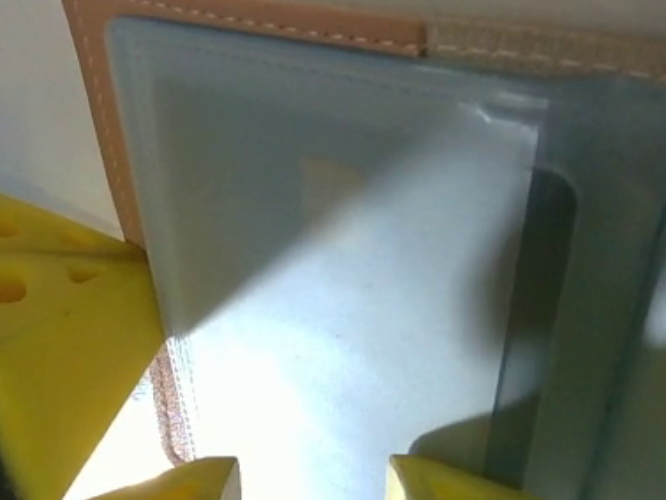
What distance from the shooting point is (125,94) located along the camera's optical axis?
9.9 centimetres

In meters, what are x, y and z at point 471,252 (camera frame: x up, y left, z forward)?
(0.000, -0.015, 0.076)

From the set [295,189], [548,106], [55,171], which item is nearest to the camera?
[548,106]

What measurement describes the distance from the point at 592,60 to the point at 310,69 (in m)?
0.030

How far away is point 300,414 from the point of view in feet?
0.363

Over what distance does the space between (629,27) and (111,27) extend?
0.225ft

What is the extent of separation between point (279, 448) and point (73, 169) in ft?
0.208

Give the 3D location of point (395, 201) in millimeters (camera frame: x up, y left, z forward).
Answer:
(5, -7, 79)

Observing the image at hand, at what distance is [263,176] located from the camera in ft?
0.294

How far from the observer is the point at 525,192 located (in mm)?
69

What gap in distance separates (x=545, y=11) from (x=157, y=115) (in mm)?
55

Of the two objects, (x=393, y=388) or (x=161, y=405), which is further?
(x=161, y=405)

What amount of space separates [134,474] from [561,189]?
0.474 feet

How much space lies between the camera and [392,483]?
3.43 inches

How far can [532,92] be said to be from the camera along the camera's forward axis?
6.5cm

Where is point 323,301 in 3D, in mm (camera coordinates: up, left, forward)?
(-7, 1, 94)

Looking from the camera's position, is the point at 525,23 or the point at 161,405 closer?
the point at 525,23

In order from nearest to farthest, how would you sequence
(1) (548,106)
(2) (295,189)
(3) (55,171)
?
(1) (548,106) < (2) (295,189) < (3) (55,171)

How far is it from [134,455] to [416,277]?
0.116m

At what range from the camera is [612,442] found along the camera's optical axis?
80 mm

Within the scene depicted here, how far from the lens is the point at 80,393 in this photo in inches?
4.03

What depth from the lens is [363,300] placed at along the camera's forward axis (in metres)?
0.089
